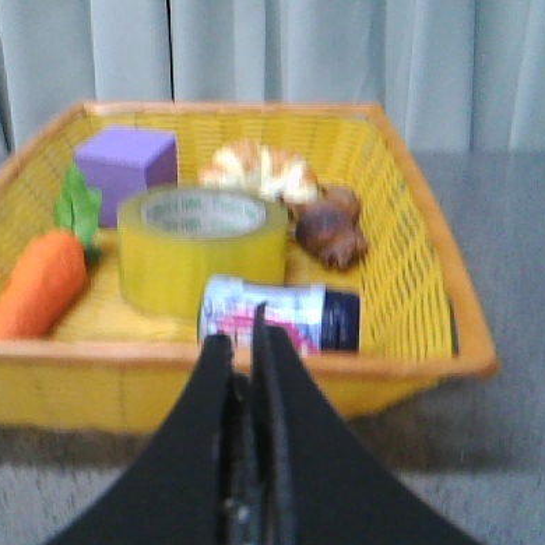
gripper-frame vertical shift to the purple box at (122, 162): down 83 millimetres
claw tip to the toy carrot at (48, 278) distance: 314 millimetres
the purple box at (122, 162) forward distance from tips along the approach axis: 384 millimetres
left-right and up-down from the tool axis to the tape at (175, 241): left 39 millimetres and down 93 millimetres
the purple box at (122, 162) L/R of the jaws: left
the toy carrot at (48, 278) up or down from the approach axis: down
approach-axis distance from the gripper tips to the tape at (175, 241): 265 millimetres
